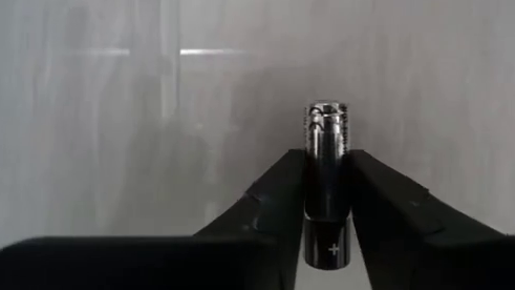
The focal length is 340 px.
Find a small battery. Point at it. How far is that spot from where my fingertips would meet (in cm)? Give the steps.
Where the fingertips would meet: at (324, 163), depth: about 10.9 cm
Small battery: at (327, 177), depth: about 9.0 cm
Ahead = object depth - fingertip depth = 9.0 - 10.9 = -1.9 cm
Right of the fingertips: about -0.1 cm
Down from the fingertips: about 0.0 cm
Distance = sqrt(ahead^2 + right^2 + down^2) = sqrt((-1.9)^2 + (-0.1)^2 + 0.0^2) = 1.9 cm
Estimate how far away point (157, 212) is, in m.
0.108
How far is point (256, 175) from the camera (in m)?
0.109
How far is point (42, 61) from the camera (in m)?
0.107
